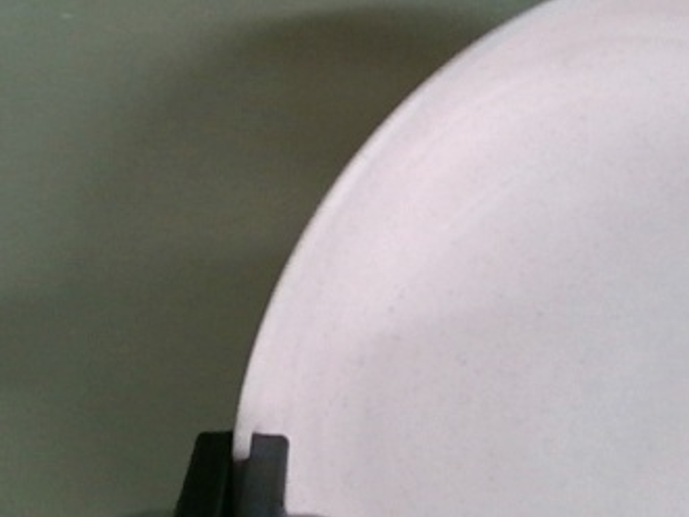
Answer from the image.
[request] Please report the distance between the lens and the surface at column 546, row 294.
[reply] Approximately 18.5cm.
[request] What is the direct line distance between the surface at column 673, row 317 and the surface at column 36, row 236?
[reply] Approximately 18.1cm.
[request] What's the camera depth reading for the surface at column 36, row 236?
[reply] Approximately 24.6cm.
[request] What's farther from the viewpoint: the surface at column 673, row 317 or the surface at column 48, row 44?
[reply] The surface at column 48, row 44.
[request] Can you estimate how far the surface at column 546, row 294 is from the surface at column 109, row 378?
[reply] Approximately 15.0cm.
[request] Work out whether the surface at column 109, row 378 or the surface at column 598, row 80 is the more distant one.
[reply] The surface at column 109, row 378.
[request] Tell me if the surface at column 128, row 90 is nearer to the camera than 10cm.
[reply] No.
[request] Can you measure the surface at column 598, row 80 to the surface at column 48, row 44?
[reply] Approximately 15.4cm.
